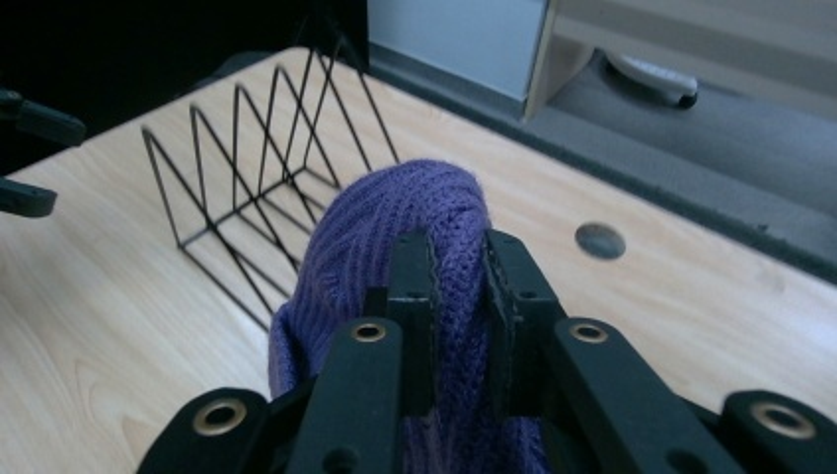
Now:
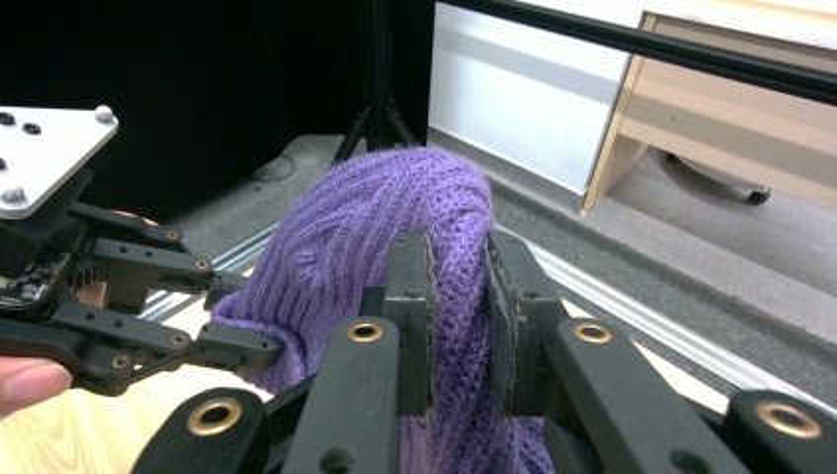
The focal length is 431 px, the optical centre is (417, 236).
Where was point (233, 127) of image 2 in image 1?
[164, 36]
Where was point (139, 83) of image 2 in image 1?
out of view
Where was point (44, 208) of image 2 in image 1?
out of view
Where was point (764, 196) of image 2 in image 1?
[693, 99]
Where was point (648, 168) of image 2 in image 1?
[588, 79]
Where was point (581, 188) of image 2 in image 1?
[521, 94]
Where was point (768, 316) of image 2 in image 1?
[687, 202]
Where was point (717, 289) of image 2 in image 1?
[644, 181]
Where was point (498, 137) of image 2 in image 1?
[441, 48]
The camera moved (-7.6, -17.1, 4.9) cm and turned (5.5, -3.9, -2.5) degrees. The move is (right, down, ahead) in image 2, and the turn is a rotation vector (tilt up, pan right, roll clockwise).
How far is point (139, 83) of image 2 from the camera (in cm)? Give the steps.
Match in image 1: out of view, so can't triangulate
Estimated depth ≈ 111.1 cm
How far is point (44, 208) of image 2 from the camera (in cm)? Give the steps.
Match in image 1: out of view, so can't triangulate
Estimated depth ≈ 15.4 cm
